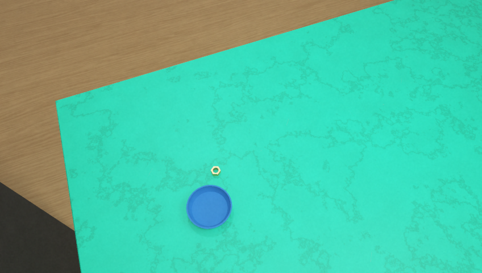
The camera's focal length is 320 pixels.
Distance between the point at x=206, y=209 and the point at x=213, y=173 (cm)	7
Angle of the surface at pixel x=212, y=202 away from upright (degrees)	90
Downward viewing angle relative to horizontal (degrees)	57
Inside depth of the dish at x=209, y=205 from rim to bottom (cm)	1
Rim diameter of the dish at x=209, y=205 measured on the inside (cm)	7
